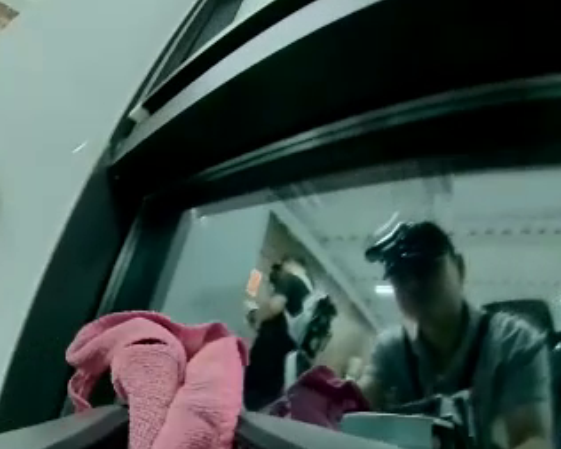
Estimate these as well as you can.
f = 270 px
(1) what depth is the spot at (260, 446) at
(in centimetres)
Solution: It's roughly 6.8 centimetres from the lens.
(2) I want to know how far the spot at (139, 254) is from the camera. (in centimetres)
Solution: The camera is 37.9 centimetres from the spot at (139, 254).
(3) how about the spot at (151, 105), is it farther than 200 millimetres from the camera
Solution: Yep
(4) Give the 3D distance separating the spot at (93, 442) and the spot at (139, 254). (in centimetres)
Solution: They're about 37.2 centimetres apart.
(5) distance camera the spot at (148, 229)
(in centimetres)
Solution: Depth: 39.4 centimetres.
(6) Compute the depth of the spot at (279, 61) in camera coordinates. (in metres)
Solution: Roughly 0.182 metres from the viewpoint.
